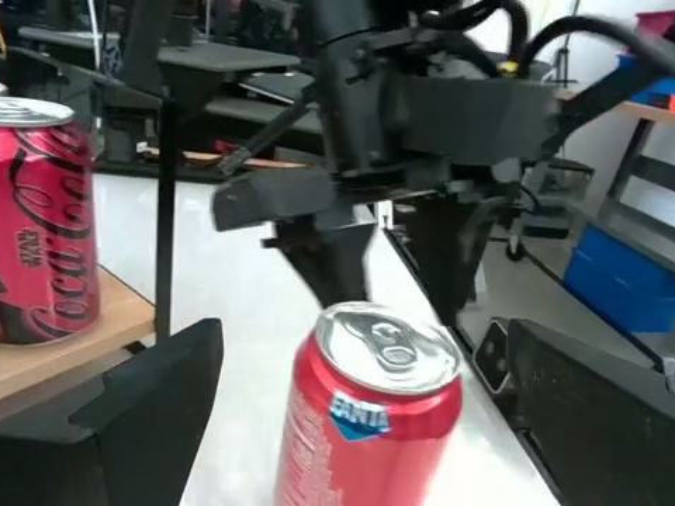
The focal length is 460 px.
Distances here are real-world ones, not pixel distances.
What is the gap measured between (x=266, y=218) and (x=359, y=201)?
2.29 inches

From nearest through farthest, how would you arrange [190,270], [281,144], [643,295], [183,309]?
[183,309], [190,270], [281,144], [643,295]

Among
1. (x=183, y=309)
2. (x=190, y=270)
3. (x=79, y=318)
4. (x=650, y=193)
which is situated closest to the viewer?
(x=79, y=318)

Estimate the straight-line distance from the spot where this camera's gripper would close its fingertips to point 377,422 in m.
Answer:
0.050

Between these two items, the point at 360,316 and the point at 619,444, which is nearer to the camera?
the point at 619,444

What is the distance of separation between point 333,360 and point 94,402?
95 millimetres

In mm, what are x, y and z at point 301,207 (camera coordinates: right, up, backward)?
(-15, 19, -191)

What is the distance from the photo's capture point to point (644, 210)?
2.850m

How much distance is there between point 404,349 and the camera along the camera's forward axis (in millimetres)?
160

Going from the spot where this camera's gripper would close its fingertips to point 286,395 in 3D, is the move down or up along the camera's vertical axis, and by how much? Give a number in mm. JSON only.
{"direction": "down", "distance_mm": 78}

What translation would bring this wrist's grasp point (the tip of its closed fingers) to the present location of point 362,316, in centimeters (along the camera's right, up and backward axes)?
(0.3, -0.4, -6.4)

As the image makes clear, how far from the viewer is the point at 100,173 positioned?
63.7 cm

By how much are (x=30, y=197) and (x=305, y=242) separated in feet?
0.428

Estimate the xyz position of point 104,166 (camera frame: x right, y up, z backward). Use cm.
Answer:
(-33.3, 12.4, -63.8)

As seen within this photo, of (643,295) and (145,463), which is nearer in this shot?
(145,463)

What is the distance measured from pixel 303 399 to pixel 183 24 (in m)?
1.200

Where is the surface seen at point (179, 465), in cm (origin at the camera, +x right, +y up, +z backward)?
(-2.9, -3.9, -8.2)

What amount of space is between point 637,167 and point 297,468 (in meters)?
3.401

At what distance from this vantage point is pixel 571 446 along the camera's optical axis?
0.276 ft

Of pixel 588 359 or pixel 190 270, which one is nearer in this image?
pixel 588 359

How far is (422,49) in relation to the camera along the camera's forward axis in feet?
0.710

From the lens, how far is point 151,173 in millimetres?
654

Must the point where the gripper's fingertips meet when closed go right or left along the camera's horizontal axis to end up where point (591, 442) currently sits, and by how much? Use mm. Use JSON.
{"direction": "right", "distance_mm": 37}

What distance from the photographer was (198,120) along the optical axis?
0.937 meters

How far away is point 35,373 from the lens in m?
0.235

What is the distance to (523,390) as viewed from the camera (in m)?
0.100

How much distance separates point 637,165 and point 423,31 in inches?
130.29
